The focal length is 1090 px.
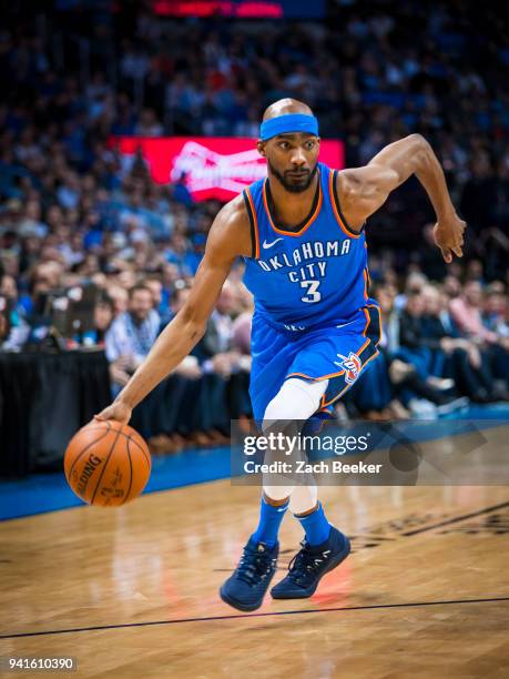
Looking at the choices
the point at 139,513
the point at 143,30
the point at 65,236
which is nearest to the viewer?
the point at 139,513

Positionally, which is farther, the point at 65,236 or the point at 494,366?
the point at 494,366

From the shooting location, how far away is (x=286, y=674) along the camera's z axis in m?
3.60

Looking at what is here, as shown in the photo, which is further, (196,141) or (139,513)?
(196,141)

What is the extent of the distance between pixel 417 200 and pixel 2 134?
7.05 metres

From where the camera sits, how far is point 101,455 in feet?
13.4

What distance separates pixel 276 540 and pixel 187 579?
79cm

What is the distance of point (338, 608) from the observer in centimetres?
451

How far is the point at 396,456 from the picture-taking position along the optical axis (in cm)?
938

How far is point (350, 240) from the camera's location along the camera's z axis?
448 cm

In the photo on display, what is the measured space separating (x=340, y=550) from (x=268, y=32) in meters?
16.2

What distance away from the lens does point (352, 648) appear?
153 inches

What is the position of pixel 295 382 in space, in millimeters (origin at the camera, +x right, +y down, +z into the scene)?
(162, 168, 4305)

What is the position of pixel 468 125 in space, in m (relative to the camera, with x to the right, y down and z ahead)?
(3.79, -3.78, 19.36)

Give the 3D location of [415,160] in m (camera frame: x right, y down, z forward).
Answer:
(0.69, -0.77, 4.71)

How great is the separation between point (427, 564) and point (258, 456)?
389cm

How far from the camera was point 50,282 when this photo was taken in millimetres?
9297

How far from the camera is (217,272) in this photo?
172 inches

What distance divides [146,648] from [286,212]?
5.81ft

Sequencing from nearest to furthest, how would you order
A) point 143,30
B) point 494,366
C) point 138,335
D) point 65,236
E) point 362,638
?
point 362,638, point 138,335, point 65,236, point 494,366, point 143,30

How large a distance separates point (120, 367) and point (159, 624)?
5323mm

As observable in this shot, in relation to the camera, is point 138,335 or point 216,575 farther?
point 138,335

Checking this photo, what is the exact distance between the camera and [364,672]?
360cm
